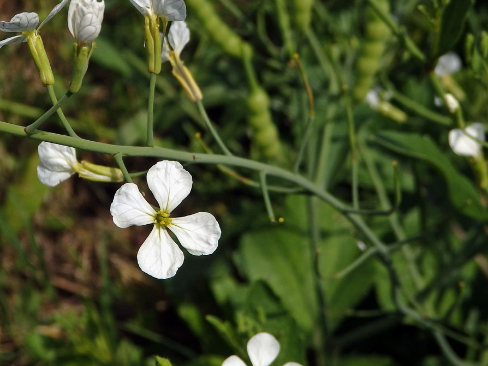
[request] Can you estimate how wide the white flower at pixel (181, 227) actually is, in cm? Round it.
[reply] Best guess: 2cm.
